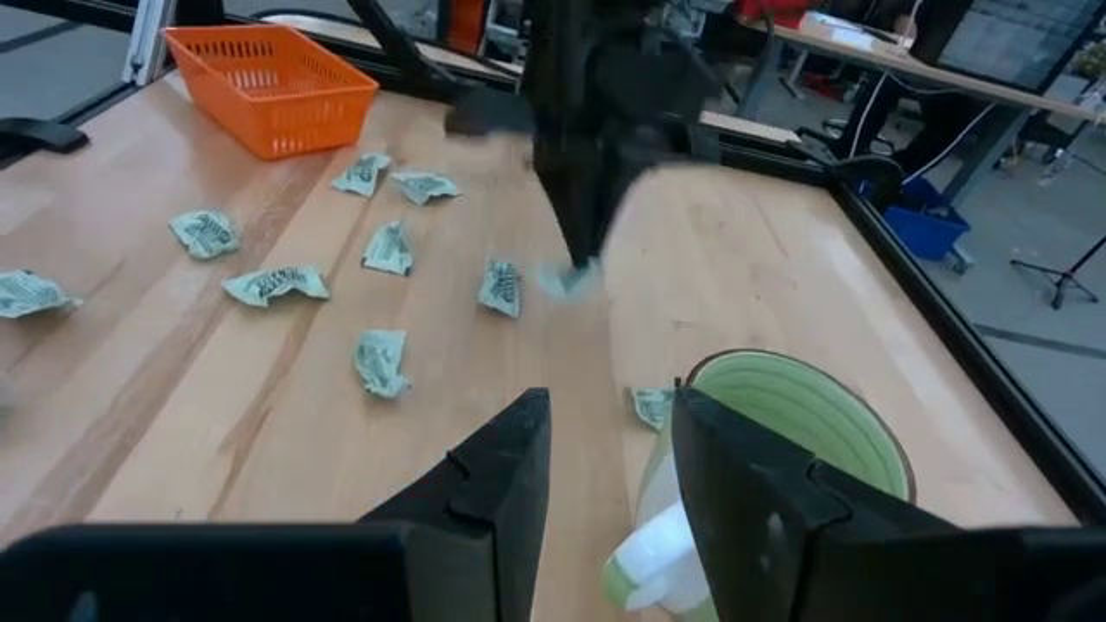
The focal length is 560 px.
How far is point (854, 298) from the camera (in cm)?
50.1
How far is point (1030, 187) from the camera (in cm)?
389.2
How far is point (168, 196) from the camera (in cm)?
38.8
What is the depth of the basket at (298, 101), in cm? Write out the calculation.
True span: about 17.5 cm
Opposite edges: (176, 28), (353, 142)
Span in pixels = sqrt((353 - 176)^2 + (142 - 28)^2) = 211 px
Distance from the camera = focal length * true span / span in pixels = 560 * 17.5 / 211 = 46.4 cm
